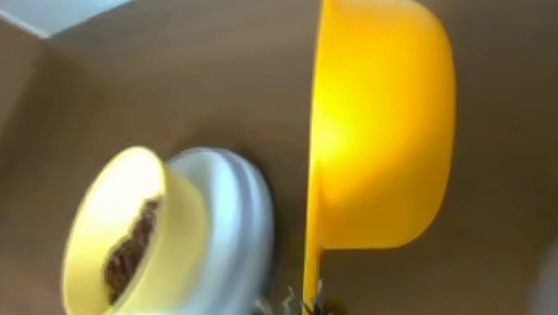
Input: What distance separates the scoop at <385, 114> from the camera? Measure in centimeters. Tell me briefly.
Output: The scoop at <385, 114> sits 10.2 centimeters from the camera.
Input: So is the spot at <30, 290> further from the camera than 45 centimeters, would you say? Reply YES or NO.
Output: YES.
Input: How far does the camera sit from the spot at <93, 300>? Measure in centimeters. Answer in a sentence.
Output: As far as I can tell, the spot at <93, 300> is 34.6 centimeters from the camera.
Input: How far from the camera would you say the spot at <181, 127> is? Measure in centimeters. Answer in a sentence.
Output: Measured from the camera, the spot at <181, 127> is 50.1 centimeters away.
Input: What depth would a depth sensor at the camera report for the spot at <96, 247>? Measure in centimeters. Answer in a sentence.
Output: Looking through the camera, the spot at <96, 247> is about 37.7 centimeters away.
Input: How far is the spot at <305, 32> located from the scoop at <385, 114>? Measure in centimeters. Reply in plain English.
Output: Straight-line distance, the spot at <305, 32> to the scoop at <385, 114>: 32.6 centimeters.
